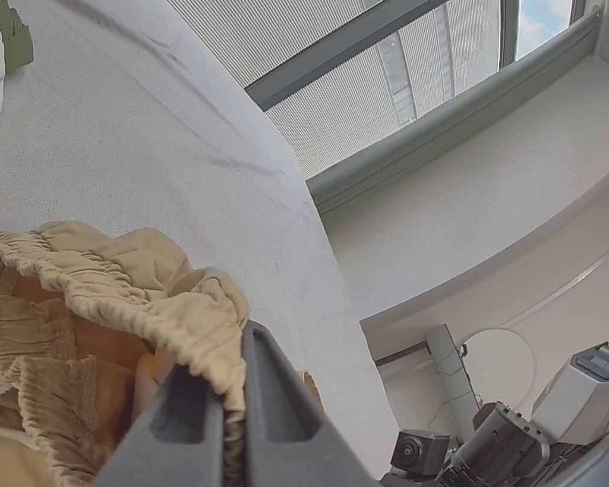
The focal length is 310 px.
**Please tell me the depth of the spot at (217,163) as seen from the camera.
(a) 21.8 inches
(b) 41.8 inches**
(a) 21.8 inches

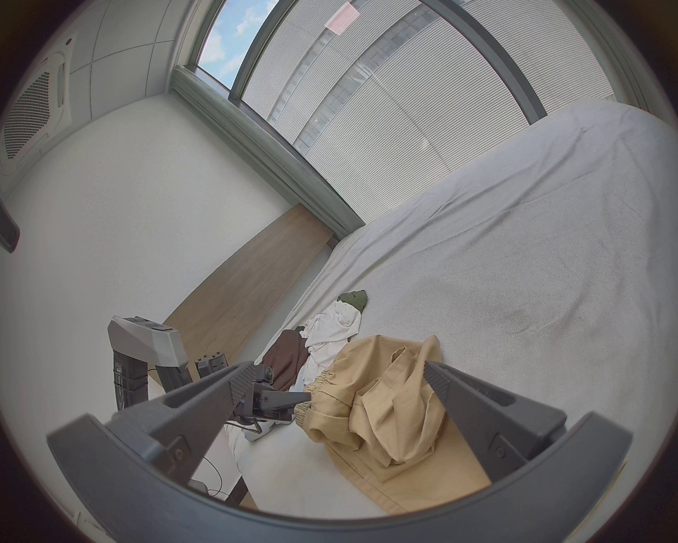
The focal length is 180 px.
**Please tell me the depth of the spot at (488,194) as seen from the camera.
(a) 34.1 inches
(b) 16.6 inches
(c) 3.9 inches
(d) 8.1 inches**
(b) 16.6 inches

